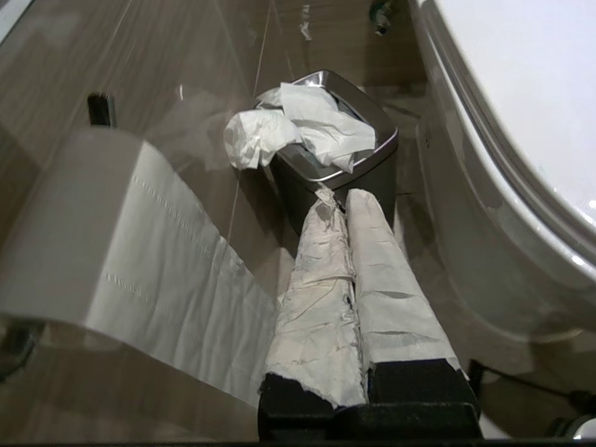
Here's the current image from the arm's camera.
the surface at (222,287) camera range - 12 inches
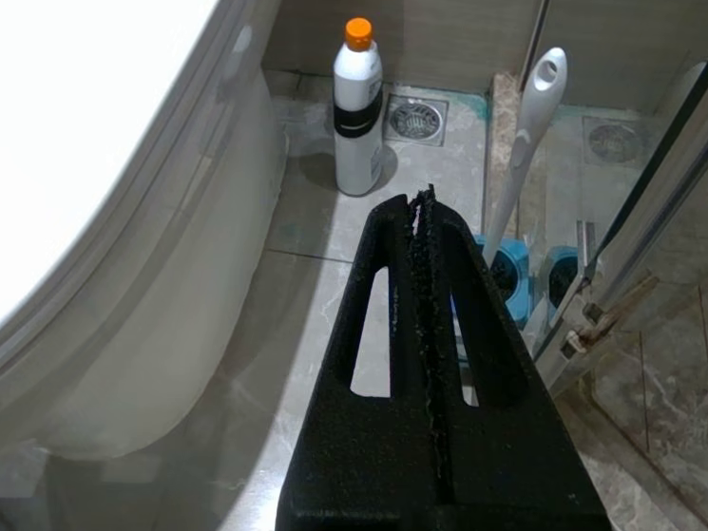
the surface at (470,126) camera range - 39 inches
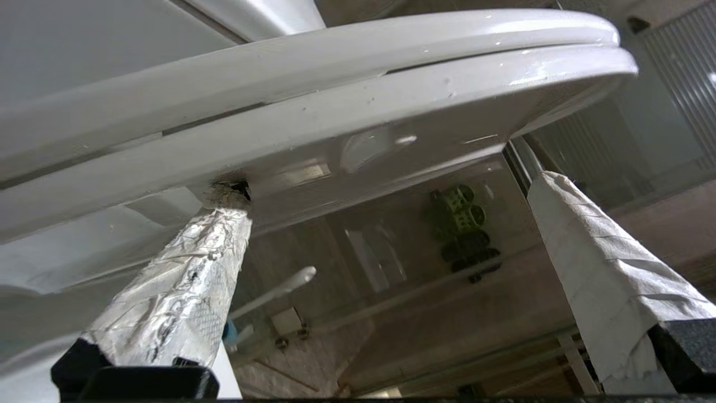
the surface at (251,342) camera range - 35 inches
